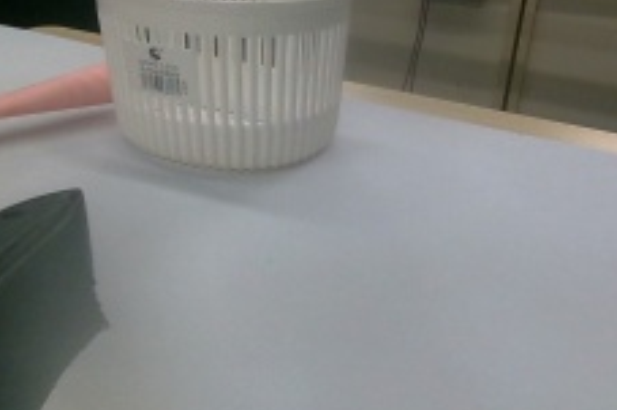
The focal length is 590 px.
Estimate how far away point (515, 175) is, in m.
0.359
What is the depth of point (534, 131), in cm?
51.7
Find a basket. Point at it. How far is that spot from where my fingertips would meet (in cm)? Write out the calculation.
Where the fingertips would meet: pixel (374, 201), depth ~ 11.2 cm
Basket: pixel (226, 36), depth ~ 30.6 cm
Forward = object depth - fingertip depth = 30.6 - 11.2 = 19.4 cm
Right of the fingertips ~ -6.1 cm
Down from the fingertips ~ -7.4 cm
Distance = sqrt(forward**2 + right**2 + down**2) = sqrt(19.4**2 + (-6.1)**2 + (-7.4)**2) = 21.6 cm
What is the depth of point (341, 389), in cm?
20.5
